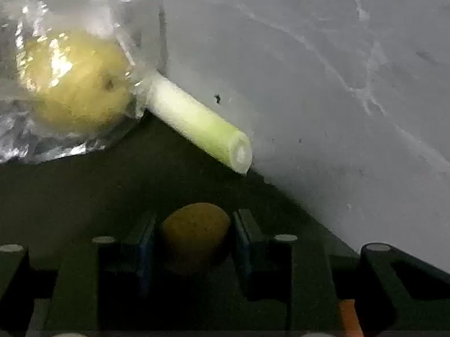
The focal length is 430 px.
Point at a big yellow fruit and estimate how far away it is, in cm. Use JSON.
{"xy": [74, 74], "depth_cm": 18.6}
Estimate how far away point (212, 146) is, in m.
0.213
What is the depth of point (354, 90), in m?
0.157
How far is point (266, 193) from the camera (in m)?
0.218
